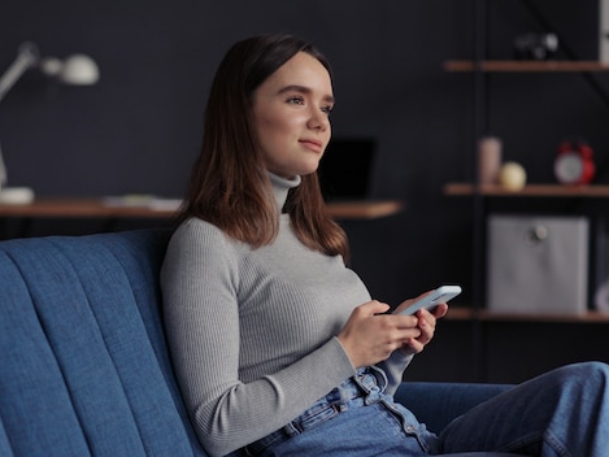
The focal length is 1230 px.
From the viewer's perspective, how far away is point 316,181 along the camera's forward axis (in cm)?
233

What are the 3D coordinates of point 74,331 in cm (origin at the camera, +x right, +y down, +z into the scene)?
(-32, 14, 168)

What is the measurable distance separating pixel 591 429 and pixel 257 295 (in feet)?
1.85

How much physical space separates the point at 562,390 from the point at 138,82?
3.58m

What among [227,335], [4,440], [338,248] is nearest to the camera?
[4,440]

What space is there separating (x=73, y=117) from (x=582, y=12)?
215 centimetres

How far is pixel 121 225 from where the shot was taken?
5150 mm

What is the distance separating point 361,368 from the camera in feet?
6.65

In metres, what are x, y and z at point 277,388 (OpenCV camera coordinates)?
(-0.04, 0.25, 1.88)

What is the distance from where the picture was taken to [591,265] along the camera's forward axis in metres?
4.90

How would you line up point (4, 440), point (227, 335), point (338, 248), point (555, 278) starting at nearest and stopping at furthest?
point (4, 440), point (227, 335), point (338, 248), point (555, 278)

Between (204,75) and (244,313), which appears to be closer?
(244,313)

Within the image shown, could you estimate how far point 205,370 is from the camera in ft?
6.13

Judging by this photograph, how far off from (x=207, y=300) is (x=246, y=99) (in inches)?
15.7

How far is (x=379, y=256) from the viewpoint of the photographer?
504cm

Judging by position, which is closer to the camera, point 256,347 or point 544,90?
point 256,347

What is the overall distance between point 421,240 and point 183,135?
1086 millimetres

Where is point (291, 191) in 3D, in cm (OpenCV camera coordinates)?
(-2, -7, 230)

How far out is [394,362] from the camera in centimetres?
217

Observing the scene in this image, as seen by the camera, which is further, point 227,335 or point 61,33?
point 61,33

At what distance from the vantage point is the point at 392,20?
4.99 m

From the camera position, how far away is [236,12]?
508 centimetres

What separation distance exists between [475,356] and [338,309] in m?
2.72
